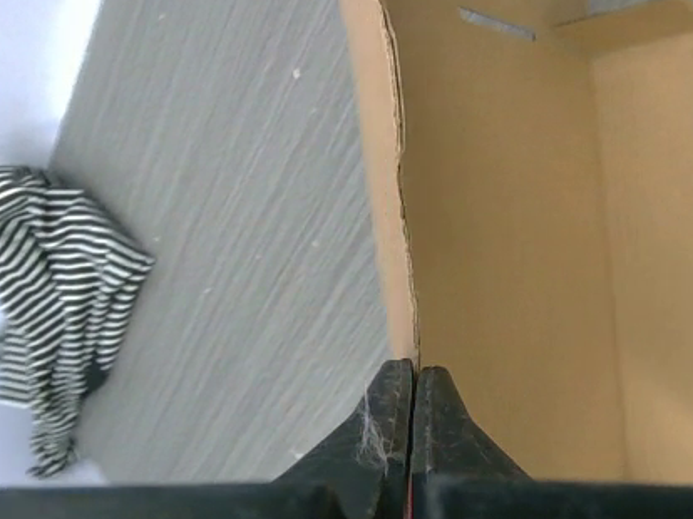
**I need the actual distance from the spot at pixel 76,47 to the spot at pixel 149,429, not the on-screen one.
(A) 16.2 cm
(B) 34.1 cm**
B

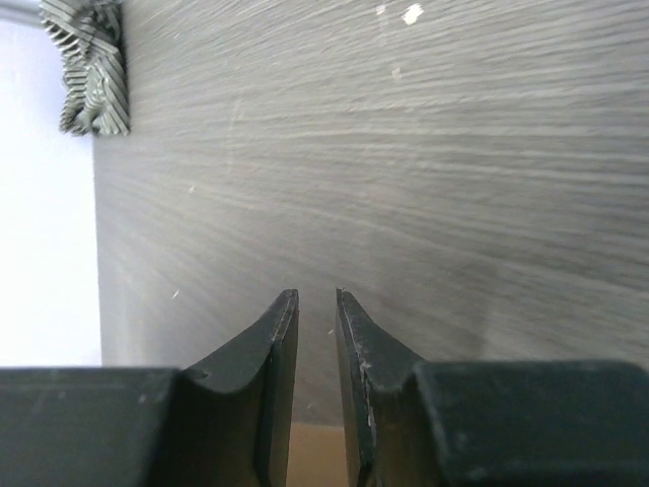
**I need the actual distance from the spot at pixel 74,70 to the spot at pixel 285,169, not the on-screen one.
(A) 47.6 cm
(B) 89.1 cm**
A

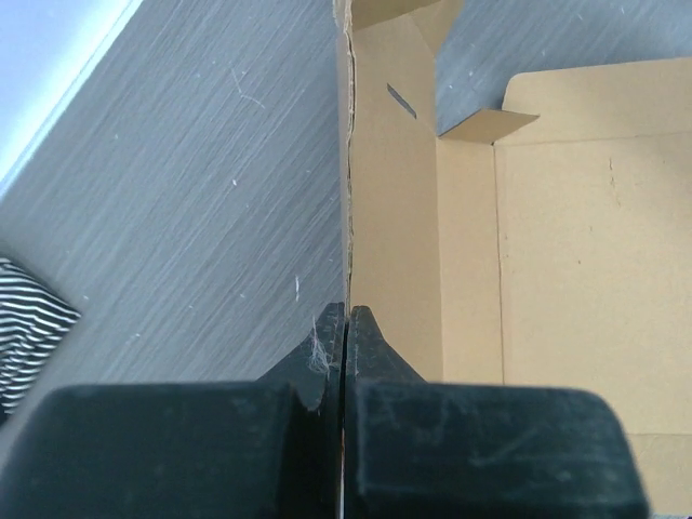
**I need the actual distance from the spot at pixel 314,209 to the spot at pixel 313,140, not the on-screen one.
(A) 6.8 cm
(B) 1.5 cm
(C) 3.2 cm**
A

